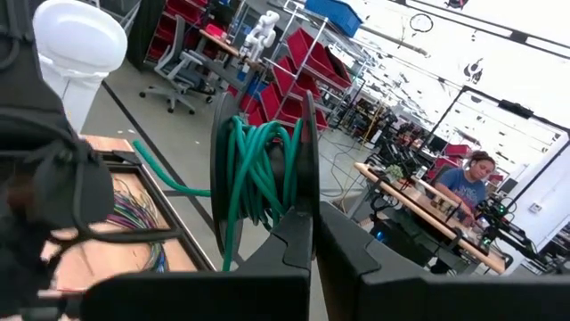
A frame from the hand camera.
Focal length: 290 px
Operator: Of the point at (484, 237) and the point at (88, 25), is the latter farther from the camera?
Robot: No.
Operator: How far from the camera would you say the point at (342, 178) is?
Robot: 4.32 meters.
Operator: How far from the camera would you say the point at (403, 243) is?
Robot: 2.28 meters.
